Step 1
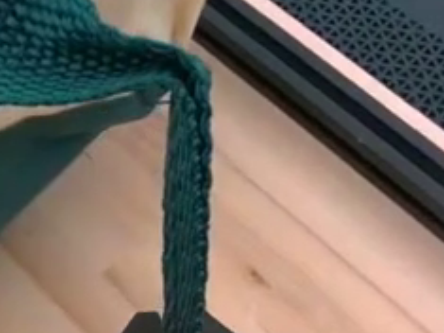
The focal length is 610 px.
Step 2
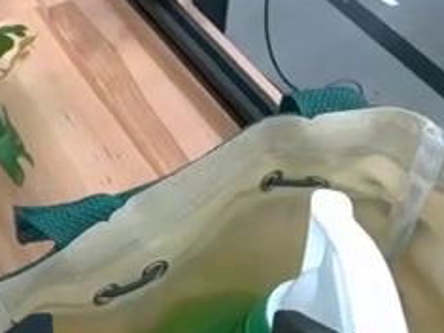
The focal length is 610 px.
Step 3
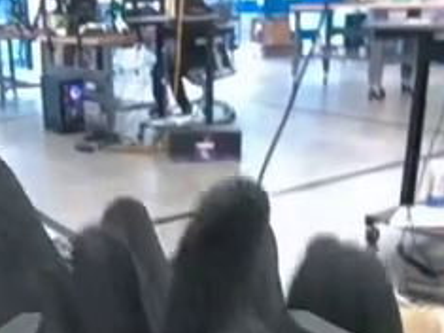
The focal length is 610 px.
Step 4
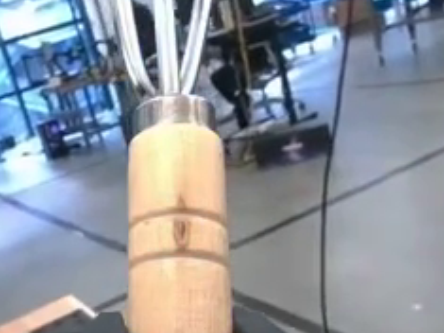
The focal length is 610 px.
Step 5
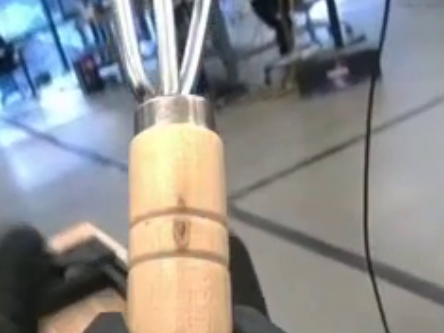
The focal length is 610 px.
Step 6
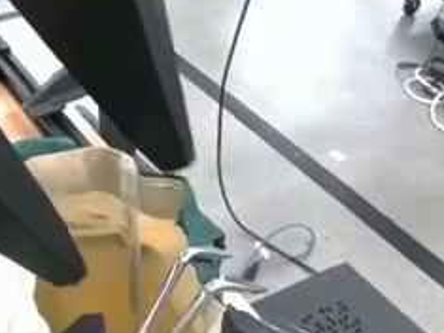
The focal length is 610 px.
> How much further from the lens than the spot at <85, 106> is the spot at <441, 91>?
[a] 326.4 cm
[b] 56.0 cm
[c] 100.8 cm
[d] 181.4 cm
[d]
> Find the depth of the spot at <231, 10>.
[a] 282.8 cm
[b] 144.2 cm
[a]
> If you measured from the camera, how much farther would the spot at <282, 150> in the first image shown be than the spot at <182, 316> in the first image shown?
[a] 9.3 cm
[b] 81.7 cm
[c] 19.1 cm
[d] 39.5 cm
[c]
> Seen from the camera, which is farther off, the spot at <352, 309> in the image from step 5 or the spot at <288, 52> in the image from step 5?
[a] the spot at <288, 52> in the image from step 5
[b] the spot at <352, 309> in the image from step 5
[a]
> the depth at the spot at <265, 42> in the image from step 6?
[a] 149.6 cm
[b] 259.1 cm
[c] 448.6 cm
[b]
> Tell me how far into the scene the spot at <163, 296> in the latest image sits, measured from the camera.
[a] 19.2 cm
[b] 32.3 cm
[a]
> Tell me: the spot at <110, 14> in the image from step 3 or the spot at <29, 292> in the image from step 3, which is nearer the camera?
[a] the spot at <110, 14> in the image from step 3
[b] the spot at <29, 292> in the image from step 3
[b]
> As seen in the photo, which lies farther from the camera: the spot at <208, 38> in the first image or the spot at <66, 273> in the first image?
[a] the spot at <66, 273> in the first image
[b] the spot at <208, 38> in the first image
[b]
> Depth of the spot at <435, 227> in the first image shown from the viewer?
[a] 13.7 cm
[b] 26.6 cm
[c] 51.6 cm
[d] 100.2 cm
[b]
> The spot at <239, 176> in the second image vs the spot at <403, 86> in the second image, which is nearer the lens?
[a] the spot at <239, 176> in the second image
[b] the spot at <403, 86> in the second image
[a]
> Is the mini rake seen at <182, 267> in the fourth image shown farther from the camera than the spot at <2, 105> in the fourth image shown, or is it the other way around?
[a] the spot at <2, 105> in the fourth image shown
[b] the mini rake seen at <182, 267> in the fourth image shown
[a]
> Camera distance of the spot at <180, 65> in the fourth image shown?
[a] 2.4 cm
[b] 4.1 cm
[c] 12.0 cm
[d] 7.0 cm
[c]
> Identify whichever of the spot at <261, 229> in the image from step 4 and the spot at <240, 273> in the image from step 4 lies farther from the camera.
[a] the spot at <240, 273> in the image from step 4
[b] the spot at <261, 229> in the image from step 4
[b]
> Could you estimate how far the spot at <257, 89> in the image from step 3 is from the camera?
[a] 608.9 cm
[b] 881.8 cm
[a]
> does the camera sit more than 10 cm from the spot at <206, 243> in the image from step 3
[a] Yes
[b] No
[a]
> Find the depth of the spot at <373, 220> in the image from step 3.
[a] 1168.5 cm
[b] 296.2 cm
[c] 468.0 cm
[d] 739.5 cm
[b]
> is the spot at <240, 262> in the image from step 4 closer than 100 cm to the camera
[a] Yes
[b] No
[b]
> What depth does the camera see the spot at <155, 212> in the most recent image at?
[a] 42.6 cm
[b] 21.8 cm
[b]
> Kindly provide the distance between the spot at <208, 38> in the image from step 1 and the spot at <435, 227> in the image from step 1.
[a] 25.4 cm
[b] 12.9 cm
[b]
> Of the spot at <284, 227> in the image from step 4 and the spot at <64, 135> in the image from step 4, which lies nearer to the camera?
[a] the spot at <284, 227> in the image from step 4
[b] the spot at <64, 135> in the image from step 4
[a]
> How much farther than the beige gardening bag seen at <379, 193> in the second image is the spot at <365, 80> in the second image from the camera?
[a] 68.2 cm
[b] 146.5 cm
[b]
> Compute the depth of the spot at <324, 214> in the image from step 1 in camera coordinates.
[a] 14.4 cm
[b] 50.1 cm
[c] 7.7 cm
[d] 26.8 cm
[d]
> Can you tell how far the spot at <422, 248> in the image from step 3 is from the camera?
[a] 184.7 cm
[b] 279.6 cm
[b]
